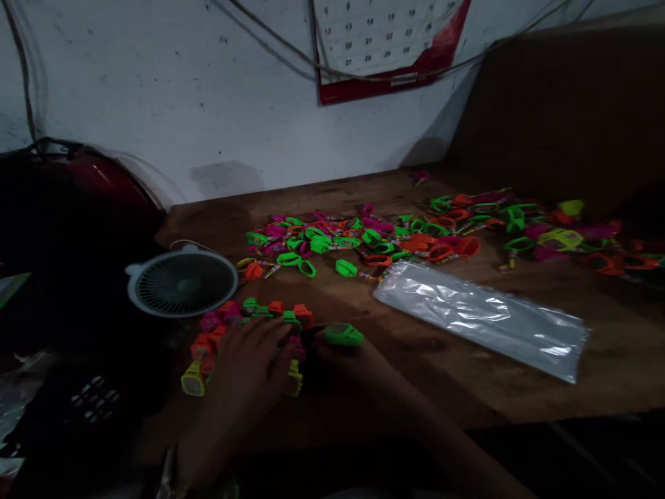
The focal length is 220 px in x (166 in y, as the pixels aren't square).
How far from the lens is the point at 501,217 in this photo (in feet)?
2.057

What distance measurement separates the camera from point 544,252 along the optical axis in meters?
0.536

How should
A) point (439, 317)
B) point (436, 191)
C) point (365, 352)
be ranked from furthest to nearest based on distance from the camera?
point (436, 191), point (439, 317), point (365, 352)

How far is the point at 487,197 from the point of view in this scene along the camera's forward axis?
68.7 cm

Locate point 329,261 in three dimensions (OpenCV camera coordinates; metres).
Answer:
(-0.012, 0.037, 0.539)

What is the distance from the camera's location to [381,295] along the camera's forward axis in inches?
18.01

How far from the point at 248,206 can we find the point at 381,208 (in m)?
0.463

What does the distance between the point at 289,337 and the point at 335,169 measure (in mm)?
810

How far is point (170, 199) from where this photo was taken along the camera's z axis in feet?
2.587

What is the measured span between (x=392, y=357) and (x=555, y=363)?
0.212 m

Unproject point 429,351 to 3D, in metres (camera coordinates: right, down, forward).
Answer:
(0.153, 0.219, 0.387)

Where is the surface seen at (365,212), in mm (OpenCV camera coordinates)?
(91, -146, 679)

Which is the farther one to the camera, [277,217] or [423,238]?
[277,217]

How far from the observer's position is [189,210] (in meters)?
0.769

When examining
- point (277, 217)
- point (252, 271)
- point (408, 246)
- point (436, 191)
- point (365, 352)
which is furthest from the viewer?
point (436, 191)

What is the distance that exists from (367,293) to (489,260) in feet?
0.943

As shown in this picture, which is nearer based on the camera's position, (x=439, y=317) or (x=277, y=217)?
(x=439, y=317)

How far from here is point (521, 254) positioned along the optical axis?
53.7 centimetres

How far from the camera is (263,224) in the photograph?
0.665 meters

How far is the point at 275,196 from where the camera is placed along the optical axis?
0.811 metres

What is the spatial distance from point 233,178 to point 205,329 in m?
0.732

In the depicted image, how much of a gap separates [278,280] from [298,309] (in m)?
0.184
